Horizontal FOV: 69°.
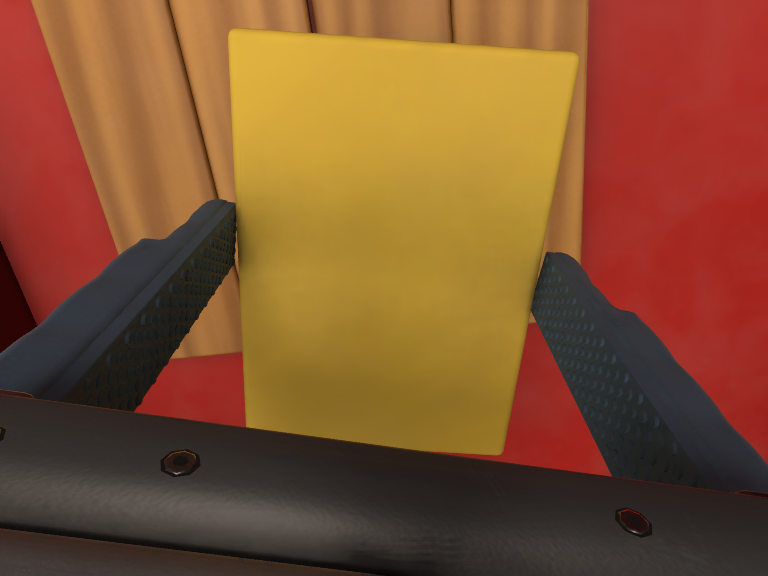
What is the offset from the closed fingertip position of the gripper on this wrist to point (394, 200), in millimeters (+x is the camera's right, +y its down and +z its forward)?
(2, -19, -15)

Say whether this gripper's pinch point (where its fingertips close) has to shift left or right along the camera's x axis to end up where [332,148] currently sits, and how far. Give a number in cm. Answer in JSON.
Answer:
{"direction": "left", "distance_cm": 1.9}

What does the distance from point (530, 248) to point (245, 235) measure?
3.98 inches

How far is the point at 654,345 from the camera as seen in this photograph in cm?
14.7

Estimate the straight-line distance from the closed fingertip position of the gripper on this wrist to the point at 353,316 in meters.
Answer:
0.026

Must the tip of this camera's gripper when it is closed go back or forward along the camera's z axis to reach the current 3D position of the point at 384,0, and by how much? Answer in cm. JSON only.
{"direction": "forward", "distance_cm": 7.6}

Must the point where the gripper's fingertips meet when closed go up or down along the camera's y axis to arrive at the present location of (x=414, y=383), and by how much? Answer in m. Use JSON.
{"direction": "down", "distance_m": 0.049}

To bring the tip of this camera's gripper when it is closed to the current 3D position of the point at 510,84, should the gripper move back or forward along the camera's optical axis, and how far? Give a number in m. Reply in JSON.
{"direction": "back", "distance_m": 0.031}

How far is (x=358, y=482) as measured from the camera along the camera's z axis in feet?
0.236

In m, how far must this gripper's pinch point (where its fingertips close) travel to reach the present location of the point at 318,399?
0.066

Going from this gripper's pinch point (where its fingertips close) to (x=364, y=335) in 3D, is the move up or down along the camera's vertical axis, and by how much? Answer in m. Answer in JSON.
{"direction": "down", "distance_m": 0.030}

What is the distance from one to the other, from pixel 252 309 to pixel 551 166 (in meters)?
0.118

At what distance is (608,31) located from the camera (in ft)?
0.979

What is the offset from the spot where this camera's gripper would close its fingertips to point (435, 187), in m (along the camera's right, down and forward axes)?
(0.016, -0.023, -0.017)

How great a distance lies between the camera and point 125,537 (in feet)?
0.200

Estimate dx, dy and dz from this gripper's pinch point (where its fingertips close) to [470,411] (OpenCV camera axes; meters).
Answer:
(0.033, 0.062, 0.021)

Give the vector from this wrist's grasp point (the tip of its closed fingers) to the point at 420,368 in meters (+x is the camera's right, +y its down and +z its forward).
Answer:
(0.013, 0.043, 0.013)

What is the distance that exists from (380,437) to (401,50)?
0.150 metres

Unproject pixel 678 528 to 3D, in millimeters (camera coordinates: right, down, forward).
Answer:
(38, 31, 73)

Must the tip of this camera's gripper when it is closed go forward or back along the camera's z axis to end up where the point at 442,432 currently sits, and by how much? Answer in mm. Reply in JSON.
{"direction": "forward", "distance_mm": 26}
